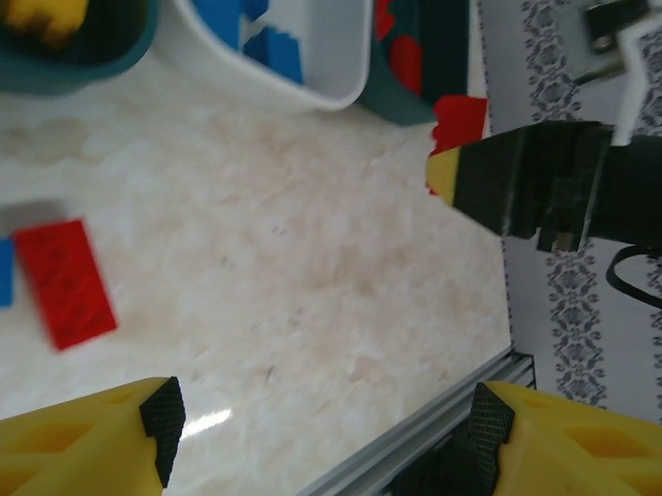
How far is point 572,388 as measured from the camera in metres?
0.660

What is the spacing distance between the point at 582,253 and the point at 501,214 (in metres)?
0.507

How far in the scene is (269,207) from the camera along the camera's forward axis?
0.327m

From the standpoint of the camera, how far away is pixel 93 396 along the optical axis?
3.13 inches

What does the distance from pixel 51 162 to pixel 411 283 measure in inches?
13.94

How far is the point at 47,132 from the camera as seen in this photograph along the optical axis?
0.223 metres

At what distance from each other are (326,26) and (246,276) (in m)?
0.223

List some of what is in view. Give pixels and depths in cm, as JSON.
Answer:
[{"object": "loose red lego", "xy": [64, 281], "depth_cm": 20.6}]

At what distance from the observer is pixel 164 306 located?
0.867ft

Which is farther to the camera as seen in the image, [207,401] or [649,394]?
[649,394]

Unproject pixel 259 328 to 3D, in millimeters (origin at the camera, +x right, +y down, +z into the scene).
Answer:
(-50, 59, 314)

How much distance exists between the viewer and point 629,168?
0.193 metres

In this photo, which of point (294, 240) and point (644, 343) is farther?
point (644, 343)

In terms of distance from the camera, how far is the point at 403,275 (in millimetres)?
450

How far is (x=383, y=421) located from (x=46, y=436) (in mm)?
386

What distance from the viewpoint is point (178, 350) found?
0.269 meters

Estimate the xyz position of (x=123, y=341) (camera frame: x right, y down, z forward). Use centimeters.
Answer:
(-12.2, 5.5, 24.5)

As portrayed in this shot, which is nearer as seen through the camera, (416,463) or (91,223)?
(91,223)
